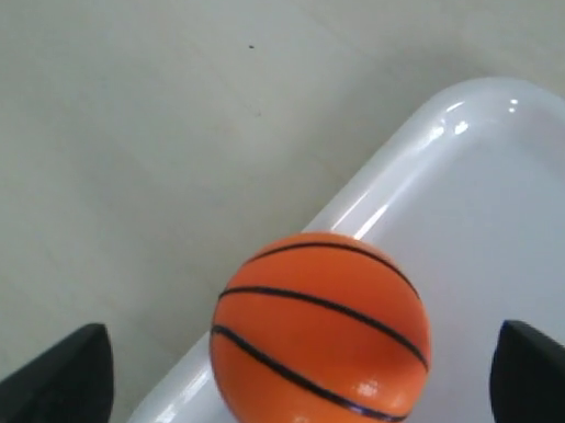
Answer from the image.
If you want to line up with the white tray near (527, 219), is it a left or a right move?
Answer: right
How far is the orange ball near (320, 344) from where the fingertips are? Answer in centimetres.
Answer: 0.5
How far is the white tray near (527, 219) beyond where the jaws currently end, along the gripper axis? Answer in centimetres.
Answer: 7.4
